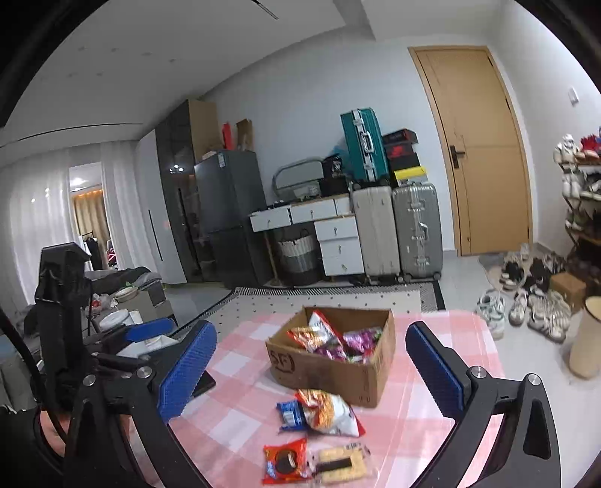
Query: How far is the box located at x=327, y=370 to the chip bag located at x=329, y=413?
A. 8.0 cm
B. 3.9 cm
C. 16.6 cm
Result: A. 8.0 cm
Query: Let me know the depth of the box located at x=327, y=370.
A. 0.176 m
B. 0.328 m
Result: B. 0.328 m
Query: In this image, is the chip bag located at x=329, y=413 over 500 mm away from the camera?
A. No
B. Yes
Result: A. No
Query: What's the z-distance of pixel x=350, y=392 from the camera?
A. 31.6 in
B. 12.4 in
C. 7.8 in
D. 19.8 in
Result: B. 12.4 in
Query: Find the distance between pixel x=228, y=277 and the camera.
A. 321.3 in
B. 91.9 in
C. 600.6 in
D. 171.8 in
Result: B. 91.9 in
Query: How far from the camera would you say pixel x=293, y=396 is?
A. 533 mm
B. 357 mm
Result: B. 357 mm
